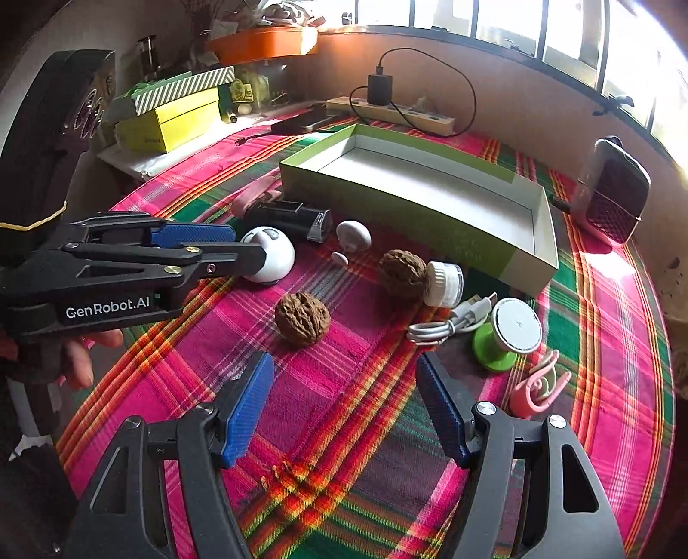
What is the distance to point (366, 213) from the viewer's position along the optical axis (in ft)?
0.664

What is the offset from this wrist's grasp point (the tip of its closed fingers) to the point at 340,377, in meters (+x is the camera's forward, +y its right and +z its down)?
(0.004, -0.002, 0.010)

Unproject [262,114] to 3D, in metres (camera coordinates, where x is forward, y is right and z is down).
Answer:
(0.484, -0.181, -0.394)

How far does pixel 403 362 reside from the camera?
13.9 cm

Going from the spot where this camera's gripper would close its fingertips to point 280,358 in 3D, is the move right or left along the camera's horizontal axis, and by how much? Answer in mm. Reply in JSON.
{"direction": "left", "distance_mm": 35}

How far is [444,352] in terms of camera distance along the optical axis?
0.467 feet

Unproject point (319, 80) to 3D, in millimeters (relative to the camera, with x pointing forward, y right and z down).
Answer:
(533, -59, -543)

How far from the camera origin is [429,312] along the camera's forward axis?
0.159 meters

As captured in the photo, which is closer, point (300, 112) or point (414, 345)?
point (414, 345)

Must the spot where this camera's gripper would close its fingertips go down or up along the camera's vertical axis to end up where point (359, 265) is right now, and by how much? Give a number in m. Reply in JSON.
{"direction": "up", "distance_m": 0.052}

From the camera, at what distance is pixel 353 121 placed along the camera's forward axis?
16.58 inches

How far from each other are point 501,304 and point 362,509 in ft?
0.413

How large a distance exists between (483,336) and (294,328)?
4.34 inches

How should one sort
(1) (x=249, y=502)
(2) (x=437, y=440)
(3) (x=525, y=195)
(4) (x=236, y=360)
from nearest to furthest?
(1) (x=249, y=502) < (2) (x=437, y=440) < (4) (x=236, y=360) < (3) (x=525, y=195)

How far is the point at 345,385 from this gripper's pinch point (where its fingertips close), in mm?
14

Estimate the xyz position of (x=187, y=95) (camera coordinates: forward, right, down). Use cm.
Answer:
(33.1, -29.0, -36.1)

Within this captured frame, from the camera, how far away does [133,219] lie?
0.396ft

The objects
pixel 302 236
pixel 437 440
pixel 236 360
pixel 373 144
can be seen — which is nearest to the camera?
pixel 437 440

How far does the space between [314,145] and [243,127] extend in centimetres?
30.0

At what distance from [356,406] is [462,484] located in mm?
71

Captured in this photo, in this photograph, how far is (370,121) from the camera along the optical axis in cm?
42.0

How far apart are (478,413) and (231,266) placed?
0.127m

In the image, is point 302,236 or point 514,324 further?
point 302,236

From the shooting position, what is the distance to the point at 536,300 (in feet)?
0.540

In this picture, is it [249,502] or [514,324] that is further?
[514,324]

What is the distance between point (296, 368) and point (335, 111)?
1.610ft

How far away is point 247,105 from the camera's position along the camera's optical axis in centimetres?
48.3
